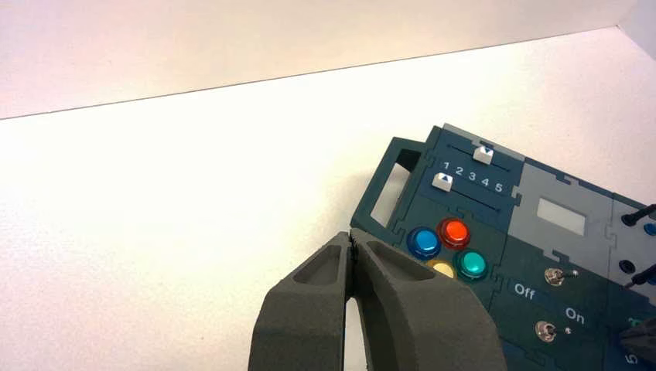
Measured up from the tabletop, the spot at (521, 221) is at 8.5 cm.
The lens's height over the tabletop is 38.7 cm.
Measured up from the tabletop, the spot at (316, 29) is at 7.6 cm.
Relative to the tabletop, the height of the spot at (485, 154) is 9.9 cm.
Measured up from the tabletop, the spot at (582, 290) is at 8.5 cm.
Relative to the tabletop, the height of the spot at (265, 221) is 0.0 cm.
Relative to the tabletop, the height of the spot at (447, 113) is 0.0 cm.
